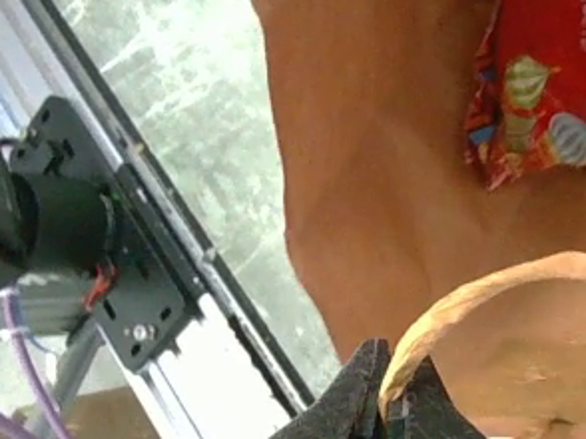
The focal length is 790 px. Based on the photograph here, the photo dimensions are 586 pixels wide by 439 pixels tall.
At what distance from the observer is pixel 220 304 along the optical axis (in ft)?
1.612

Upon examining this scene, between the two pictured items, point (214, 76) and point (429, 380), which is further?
point (214, 76)

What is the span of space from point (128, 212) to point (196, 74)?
9.9 cm

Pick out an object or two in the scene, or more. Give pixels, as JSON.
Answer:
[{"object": "brown inner wall", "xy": [371, 48]}]

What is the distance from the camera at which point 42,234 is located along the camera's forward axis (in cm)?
48.5

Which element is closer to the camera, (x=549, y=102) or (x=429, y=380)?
(x=429, y=380)

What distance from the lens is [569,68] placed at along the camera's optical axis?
0.249m

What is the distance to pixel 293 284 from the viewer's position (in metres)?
0.457

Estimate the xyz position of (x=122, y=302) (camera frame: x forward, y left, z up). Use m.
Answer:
(0.529, 0.108, -0.054)

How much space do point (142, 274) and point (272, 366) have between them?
0.111 m

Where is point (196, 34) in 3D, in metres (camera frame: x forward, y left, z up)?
(0.516, 0.059, 0.115)

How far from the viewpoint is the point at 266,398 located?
46.3cm

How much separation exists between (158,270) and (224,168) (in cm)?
7.7

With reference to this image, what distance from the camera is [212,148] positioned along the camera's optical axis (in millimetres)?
502

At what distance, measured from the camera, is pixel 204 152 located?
50.6cm

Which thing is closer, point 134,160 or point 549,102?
point 549,102

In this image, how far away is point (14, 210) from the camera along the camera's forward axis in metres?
0.457

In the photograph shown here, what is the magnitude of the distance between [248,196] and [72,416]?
21.5 cm
